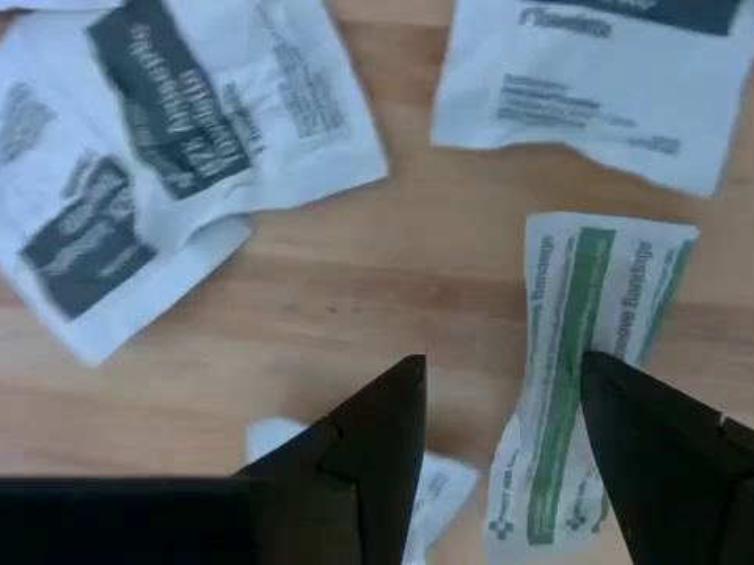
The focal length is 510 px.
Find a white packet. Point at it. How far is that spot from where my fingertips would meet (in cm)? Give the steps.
Where the fingertips would meet: pixel (498, 371), depth ~ 10.9 cm
White packet: pixel (610, 77), depth ~ 8.5 cm
Ahead = object depth - fingertip depth = 8.5 - 10.9 = -2.4 cm
Right of the fingertips ~ 1.6 cm
Down from the fingertips ~ -5.3 cm
Straight-line distance = sqrt(ahead**2 + right**2 + down**2) = sqrt((-2.4)**2 + 1.6**2 + (-5.3)**2) = 6.0 cm
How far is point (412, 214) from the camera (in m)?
0.102
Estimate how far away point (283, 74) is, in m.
0.092
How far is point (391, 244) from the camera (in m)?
0.106
